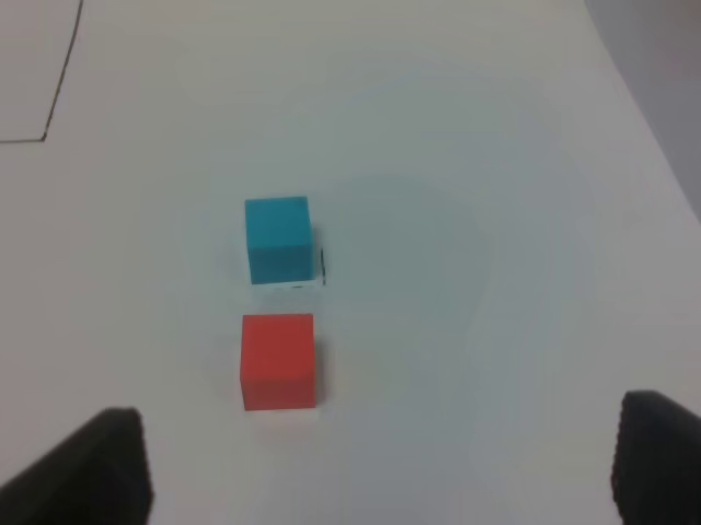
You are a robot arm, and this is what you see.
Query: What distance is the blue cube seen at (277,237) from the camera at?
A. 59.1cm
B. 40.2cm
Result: B
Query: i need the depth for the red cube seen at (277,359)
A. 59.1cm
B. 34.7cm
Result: B
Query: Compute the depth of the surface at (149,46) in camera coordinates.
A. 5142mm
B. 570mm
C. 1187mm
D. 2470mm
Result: B
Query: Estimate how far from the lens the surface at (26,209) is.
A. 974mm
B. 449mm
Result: B
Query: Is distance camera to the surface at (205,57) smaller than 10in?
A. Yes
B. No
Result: B
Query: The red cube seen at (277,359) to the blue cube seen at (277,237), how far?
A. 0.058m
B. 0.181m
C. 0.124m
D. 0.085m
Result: D
